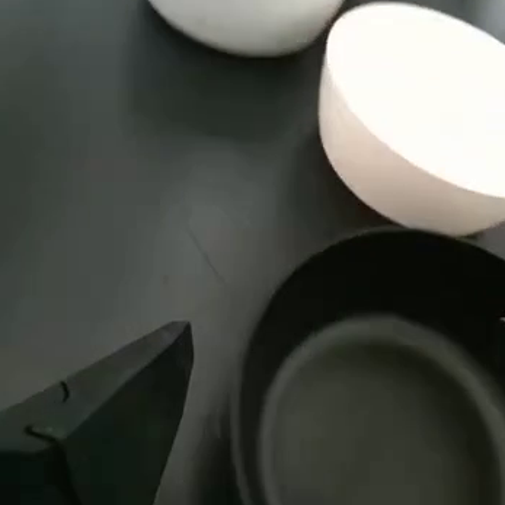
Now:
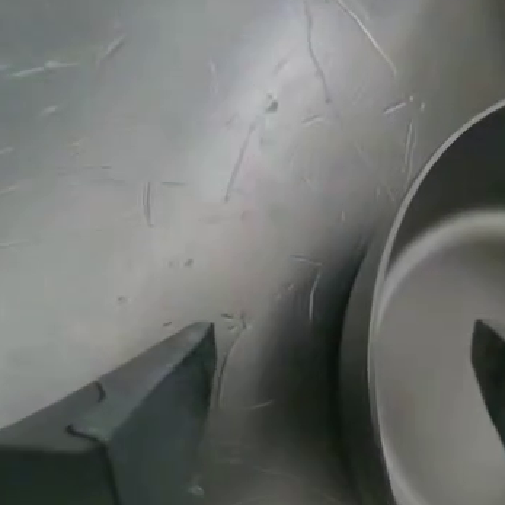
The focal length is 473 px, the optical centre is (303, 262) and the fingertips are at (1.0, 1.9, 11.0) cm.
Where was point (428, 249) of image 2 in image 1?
[310, 353]
